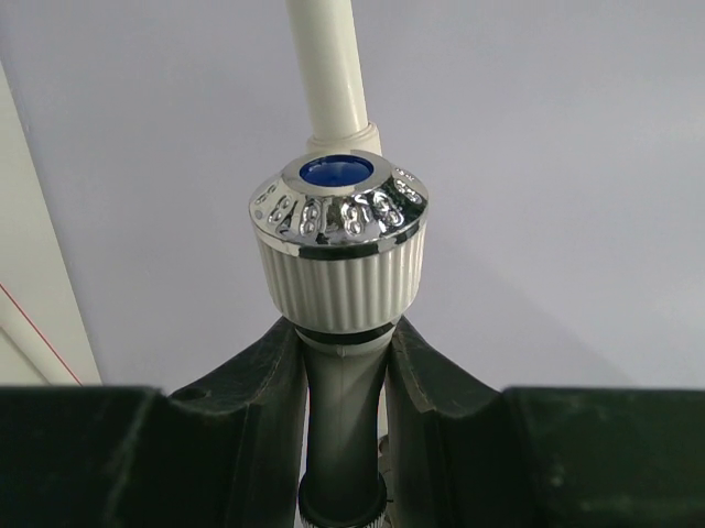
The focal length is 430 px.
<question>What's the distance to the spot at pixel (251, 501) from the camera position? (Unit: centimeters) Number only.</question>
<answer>6.9</answer>
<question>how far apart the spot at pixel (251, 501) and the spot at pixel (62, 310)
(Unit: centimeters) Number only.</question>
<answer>58.8</answer>
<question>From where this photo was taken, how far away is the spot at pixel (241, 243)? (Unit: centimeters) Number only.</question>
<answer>56.1</answer>
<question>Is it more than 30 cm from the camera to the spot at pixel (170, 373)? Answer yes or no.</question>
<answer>yes</answer>
